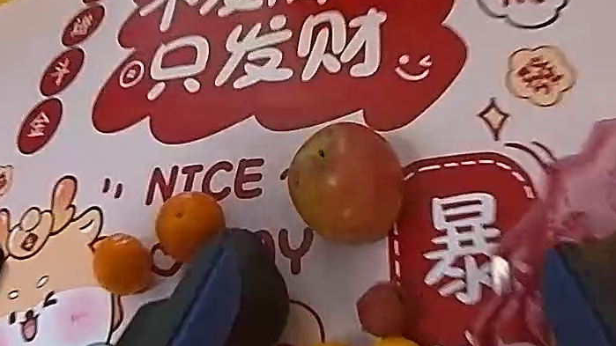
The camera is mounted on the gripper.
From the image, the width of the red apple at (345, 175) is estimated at sixty-five millimetres.
